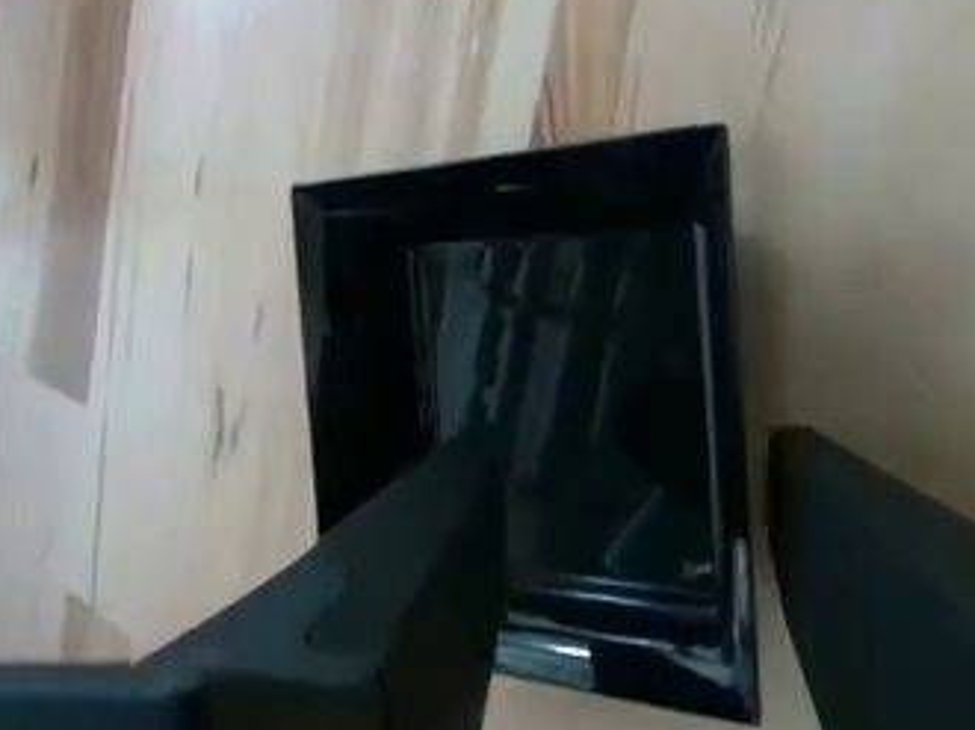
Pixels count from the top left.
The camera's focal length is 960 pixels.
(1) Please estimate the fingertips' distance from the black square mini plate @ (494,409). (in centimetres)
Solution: Approx. 2.0 centimetres
